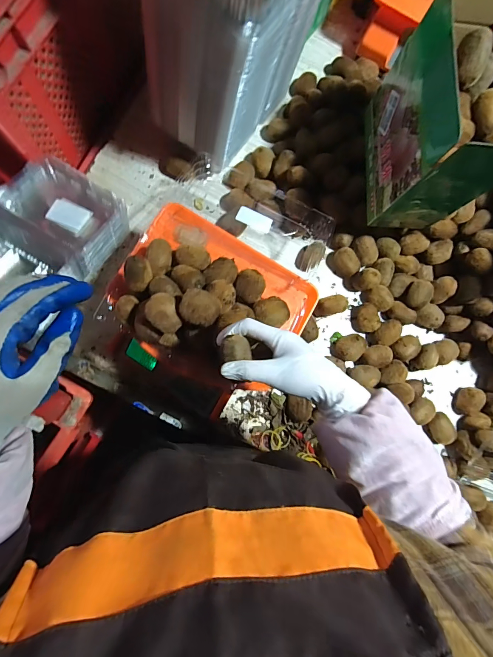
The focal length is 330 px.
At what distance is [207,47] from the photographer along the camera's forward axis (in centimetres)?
45.5

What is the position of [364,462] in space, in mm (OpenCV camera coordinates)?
(118, 134, 335)

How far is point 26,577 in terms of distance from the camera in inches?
7.67

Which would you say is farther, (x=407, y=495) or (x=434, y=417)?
(x=434, y=417)

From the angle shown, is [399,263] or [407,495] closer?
[407,495]

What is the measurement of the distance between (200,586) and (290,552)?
56mm

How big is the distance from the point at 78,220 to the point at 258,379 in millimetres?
445

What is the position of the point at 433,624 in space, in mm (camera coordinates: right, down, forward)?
(93, 148, 167)

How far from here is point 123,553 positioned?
0.19 metres

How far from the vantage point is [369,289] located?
67.5 cm

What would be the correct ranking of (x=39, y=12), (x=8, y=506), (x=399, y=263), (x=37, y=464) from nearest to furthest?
(x=8, y=506)
(x=39, y=12)
(x=37, y=464)
(x=399, y=263)

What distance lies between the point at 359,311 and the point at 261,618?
591mm

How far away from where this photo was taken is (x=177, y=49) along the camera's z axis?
1.601ft

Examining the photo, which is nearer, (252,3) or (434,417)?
(252,3)

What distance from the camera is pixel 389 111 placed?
0.57 meters

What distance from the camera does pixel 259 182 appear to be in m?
0.66

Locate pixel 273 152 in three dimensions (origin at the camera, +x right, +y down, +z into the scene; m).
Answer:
(0.054, -0.361, 0.686)

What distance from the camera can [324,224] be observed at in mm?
583

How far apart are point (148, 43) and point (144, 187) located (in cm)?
23.4

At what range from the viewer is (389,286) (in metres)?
0.68

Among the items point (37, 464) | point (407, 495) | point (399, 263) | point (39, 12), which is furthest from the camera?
point (399, 263)

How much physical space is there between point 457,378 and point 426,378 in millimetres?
77

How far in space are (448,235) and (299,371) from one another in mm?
511
